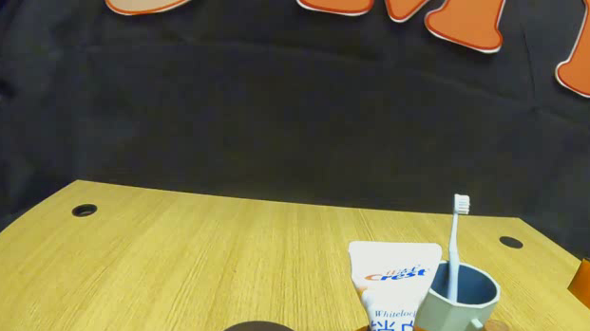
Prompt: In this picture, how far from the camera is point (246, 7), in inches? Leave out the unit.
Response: 17.7

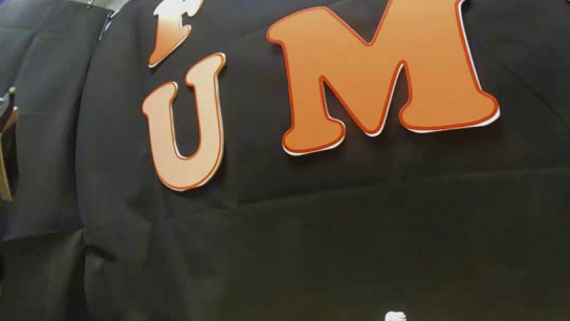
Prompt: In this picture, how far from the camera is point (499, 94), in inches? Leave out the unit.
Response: 17.1

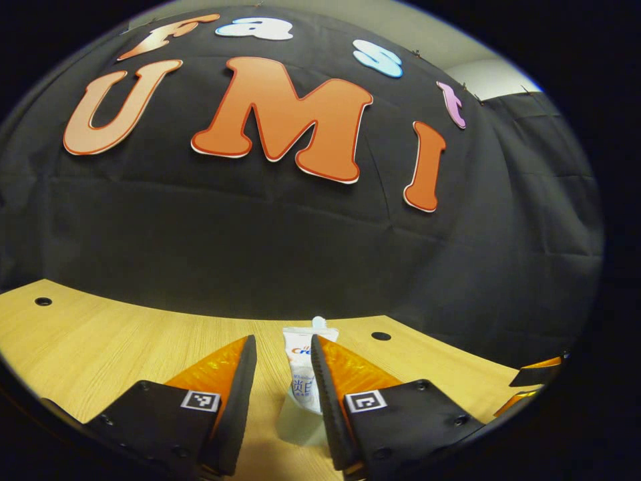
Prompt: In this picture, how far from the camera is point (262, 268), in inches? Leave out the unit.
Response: 18.2

